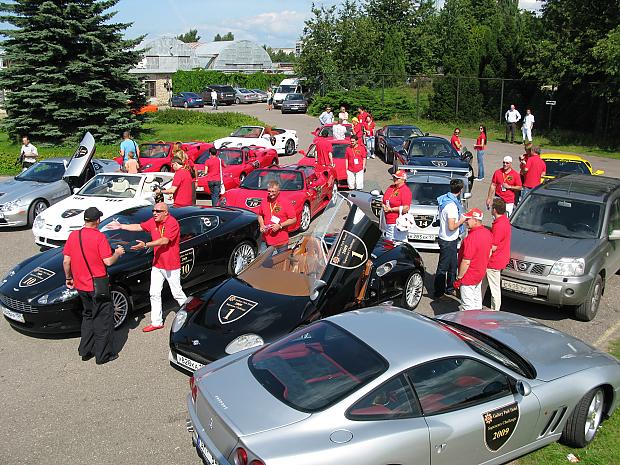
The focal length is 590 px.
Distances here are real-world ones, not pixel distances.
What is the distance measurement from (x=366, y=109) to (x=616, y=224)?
1236 inches

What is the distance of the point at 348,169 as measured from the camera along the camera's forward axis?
48.0 feet

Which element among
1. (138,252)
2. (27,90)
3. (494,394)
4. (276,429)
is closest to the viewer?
(276,429)

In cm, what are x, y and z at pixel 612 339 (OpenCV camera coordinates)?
(411, 145, 799)

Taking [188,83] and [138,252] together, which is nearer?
[138,252]

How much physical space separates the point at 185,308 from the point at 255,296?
86 centimetres

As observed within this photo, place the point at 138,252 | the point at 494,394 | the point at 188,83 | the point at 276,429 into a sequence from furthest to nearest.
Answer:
the point at 188,83, the point at 138,252, the point at 494,394, the point at 276,429

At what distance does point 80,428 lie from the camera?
19.2ft

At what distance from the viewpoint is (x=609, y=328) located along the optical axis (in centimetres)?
838

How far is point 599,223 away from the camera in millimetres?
9086

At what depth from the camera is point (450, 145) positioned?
1839 centimetres

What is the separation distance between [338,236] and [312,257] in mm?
589

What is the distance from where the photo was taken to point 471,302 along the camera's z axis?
7703 millimetres

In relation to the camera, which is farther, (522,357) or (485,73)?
(485,73)

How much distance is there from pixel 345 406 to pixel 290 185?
9.67 metres

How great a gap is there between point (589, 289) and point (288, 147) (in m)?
18.5

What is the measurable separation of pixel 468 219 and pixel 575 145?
25.6 metres

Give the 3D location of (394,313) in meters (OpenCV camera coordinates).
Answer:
(0.77, 0.74, 5.38)

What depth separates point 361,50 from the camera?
4703 cm

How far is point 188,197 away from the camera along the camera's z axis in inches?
480

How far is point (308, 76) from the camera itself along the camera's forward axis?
48.1 m

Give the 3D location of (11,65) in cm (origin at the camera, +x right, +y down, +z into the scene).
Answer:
(-1338, -748, 2638)

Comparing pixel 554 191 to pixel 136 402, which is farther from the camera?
pixel 554 191
